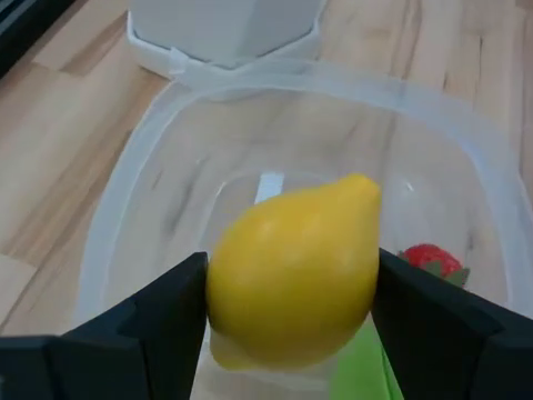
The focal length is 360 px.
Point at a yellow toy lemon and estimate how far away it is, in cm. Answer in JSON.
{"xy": [295, 270], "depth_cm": 8.0}
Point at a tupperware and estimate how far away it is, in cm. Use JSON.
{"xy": [499, 211], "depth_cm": 15.5}
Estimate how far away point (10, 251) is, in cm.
17.9
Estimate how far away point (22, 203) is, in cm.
19.1
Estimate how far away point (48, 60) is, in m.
0.24
